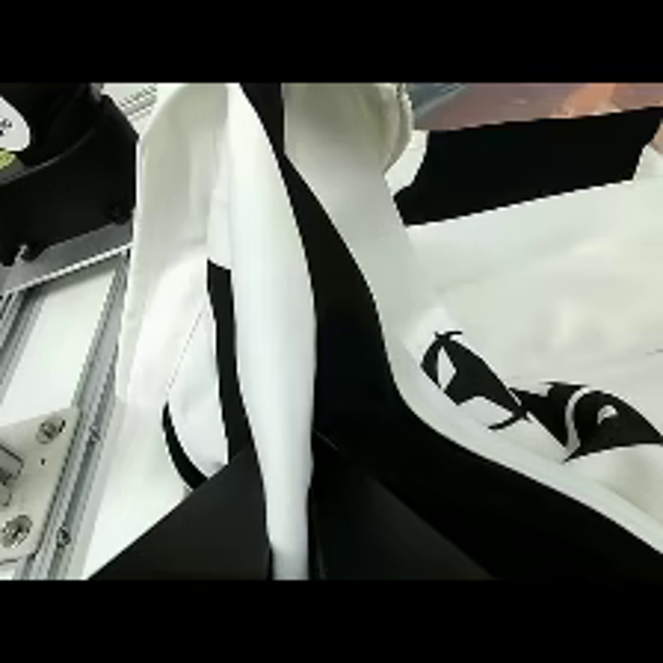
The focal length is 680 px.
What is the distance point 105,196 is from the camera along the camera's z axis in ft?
1.98

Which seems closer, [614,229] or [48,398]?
[614,229]

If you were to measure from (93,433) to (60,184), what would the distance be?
0.24 meters

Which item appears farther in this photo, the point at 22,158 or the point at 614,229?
the point at 22,158

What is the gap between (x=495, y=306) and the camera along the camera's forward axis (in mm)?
357

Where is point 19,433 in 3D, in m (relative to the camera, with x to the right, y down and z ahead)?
(-0.194, 0.047, 0.489)

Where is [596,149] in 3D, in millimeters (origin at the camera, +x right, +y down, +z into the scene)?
(177, -126, 392)

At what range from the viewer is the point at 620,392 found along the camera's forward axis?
0.29 meters

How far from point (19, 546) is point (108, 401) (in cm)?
11.6

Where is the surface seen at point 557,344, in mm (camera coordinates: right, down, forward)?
(129, -11, 325)

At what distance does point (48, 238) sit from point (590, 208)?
18.53 inches

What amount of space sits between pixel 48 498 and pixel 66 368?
13.7 cm

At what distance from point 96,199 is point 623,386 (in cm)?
46.7

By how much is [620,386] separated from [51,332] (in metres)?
0.45

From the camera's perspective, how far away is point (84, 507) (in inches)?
16.62

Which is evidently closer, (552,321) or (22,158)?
(552,321)

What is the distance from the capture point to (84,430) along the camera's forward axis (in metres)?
0.47

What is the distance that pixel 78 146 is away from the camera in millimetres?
564

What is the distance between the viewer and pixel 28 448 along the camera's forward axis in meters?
0.47

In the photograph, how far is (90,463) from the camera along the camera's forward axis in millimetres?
448

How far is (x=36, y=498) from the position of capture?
0.43 m
